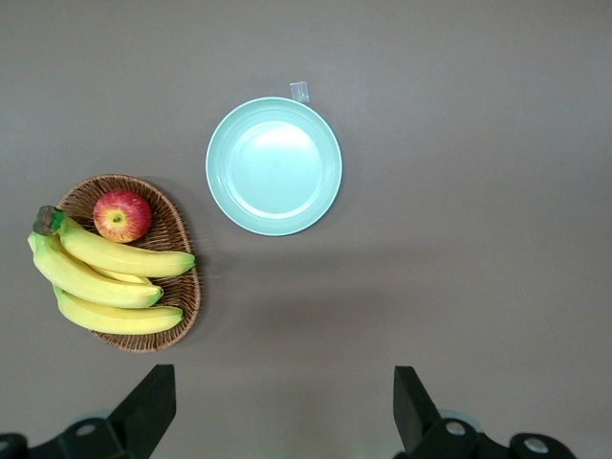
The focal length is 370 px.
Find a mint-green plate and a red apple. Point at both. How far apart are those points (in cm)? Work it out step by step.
Mint-green plate: pixel (273, 157), depth ≈ 54.8 cm
Red apple: pixel (121, 212), depth ≈ 50.8 cm
Difference in the image plane ≈ 22.1 cm
Depth difference = 54.8 - 50.8 = 4.0 cm
Distance = √(difference in the image plane² + depth difference²) = √(22.1² + 4.0²) = 22.5 cm
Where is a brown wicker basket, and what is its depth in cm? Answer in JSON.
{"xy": [166, 234], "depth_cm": 56.5}
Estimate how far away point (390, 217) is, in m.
0.566
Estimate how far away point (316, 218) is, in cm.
54.6
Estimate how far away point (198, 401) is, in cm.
62.6
